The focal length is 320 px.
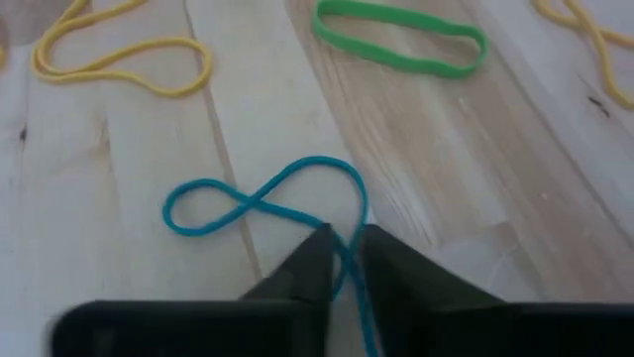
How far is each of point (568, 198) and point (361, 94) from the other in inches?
3.31

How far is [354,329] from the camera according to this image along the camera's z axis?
3.95 inches

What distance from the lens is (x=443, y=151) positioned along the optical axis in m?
0.12

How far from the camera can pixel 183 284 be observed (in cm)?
10.7

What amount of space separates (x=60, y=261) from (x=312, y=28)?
5.19 inches

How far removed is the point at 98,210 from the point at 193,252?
4.0cm

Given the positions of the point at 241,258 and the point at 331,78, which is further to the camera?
the point at 331,78

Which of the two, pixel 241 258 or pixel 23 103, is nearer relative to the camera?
pixel 241 258

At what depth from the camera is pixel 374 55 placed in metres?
0.13

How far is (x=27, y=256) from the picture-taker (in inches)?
4.34

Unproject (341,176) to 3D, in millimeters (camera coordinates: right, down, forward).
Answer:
(8, -2, 118)

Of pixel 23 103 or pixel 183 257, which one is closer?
pixel 183 257

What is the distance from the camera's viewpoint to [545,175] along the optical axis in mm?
116

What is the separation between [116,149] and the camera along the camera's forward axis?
123 millimetres

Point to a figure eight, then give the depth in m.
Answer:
[259,202], 0.113 m

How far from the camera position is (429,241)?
109 millimetres

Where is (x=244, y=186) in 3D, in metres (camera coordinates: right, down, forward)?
(-0.027, 0.002, 0.117)

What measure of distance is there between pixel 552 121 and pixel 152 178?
15.4 centimetres
